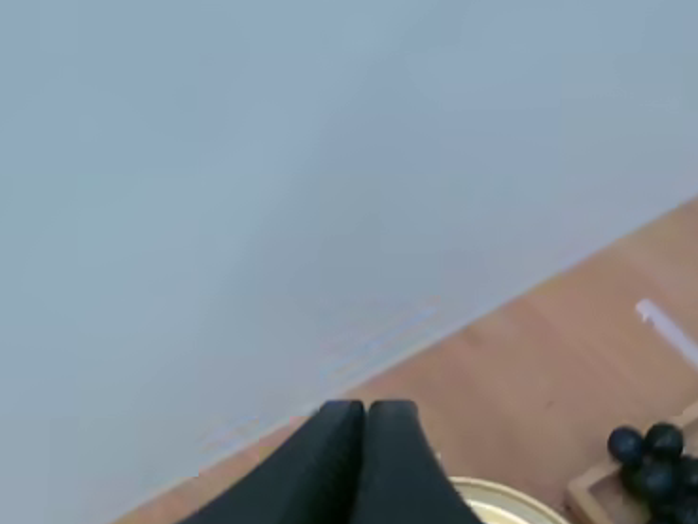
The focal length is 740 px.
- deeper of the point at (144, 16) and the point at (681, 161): the point at (681, 161)
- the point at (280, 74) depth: 34.8 cm
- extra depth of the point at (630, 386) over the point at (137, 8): 14.6 cm
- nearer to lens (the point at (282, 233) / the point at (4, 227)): the point at (4, 227)
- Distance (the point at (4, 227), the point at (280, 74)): 13.6 cm
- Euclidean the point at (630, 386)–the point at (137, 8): 35.0 cm
